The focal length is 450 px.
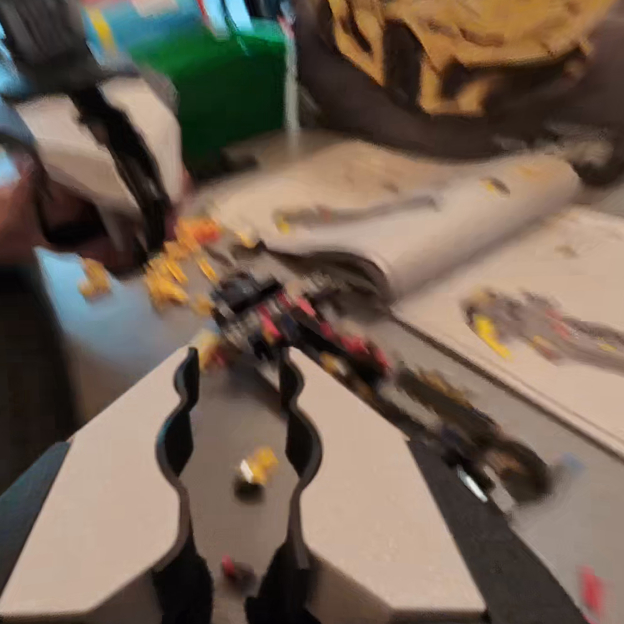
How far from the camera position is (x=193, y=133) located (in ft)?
1.983

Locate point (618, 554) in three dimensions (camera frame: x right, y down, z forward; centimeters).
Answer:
(12.6, 10.4, 19.1)

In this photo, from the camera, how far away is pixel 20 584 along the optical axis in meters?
0.053

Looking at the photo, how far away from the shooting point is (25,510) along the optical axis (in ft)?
0.216

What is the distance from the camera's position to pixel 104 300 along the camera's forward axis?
0.375 m

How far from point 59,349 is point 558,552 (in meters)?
0.333

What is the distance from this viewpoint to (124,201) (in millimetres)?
174

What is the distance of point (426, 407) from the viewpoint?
23.0 centimetres

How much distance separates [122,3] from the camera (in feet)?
3.851

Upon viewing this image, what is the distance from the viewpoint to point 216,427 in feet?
0.840

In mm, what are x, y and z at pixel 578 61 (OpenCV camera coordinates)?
(195, -180, 423)

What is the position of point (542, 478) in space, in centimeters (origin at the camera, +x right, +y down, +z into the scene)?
(10.0, 7.7, 20.5)

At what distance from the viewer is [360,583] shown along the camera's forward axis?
6.1cm
